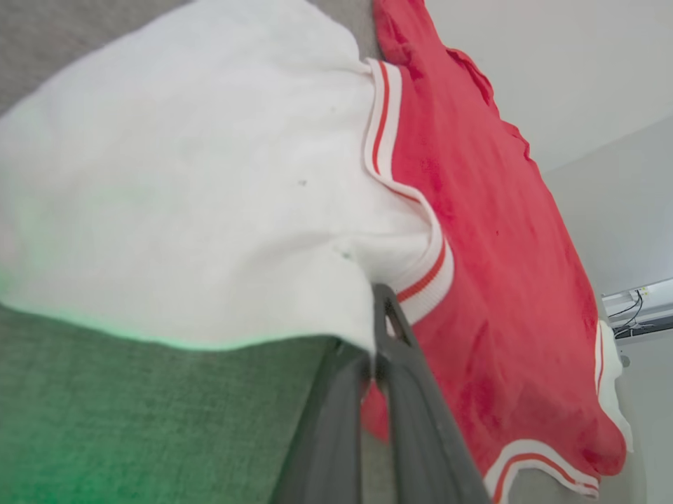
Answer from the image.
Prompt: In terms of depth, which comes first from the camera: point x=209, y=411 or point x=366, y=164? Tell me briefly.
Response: Point x=209, y=411 is the nearer one.

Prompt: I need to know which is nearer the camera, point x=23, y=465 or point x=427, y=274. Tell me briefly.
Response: Closer: point x=23, y=465

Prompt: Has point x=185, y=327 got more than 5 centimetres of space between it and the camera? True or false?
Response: true

